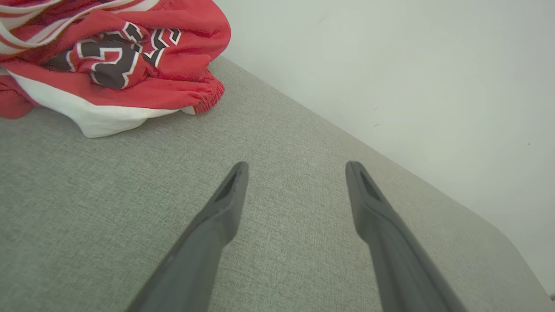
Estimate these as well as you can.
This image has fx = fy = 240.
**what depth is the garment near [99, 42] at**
Looks like 19.8 cm.

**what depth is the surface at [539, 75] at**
Looks like 50.2 cm.

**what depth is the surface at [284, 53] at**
Looks like 56.5 cm.

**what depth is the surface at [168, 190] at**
Looks like 19.4 cm.

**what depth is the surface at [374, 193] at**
Looks like 8.5 cm.

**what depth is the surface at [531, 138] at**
Looks like 57.8 cm.

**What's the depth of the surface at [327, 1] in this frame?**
It's roughly 49.7 cm from the lens.

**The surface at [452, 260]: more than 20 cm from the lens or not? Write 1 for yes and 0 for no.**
1

